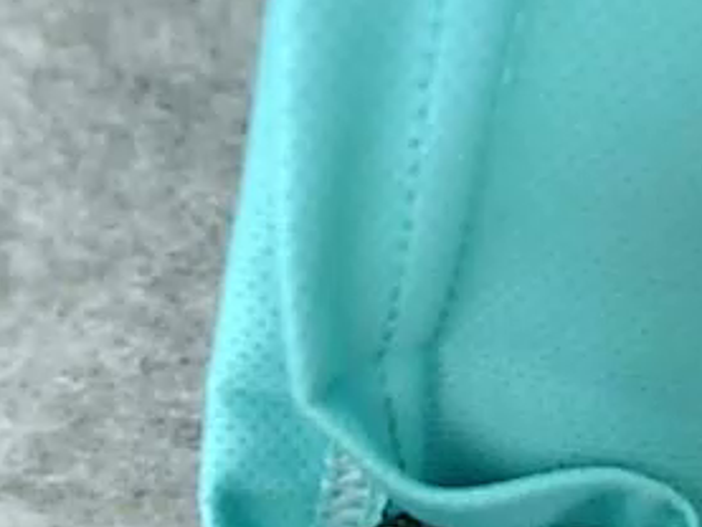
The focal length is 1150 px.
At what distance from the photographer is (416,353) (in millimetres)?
108

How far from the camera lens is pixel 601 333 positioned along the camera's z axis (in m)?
0.106

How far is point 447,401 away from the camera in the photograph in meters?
0.111

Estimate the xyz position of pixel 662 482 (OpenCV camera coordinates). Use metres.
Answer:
(0.031, 0.022, 0.112)

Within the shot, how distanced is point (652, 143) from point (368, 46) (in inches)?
0.99

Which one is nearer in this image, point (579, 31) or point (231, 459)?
point (579, 31)

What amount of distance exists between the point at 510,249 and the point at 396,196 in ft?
0.039

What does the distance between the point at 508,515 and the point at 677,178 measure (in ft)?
0.125

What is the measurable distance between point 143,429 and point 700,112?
61mm

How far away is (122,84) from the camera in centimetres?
10.0

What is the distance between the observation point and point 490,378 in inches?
4.30

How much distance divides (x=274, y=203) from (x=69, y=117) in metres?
0.018

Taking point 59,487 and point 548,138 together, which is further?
point 59,487

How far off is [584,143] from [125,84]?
0.127 feet

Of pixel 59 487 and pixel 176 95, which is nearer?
pixel 176 95

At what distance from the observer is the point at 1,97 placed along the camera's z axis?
0.102m

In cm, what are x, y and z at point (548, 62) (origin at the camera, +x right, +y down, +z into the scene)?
(1.6, -1.7, 9.5)

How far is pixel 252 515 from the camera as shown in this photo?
11.8 centimetres

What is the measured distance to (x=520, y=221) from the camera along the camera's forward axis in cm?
10.2

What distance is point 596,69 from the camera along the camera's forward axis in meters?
0.095

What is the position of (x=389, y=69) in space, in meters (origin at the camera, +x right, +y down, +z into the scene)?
(0.003, -0.015, 0.094)
